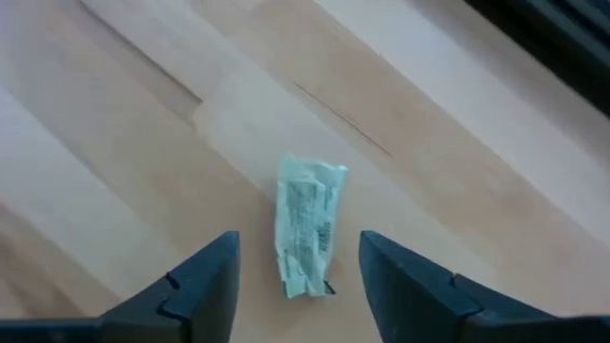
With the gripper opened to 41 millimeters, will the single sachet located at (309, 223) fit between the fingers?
yes

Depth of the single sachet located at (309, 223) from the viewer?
approximately 149 millimeters

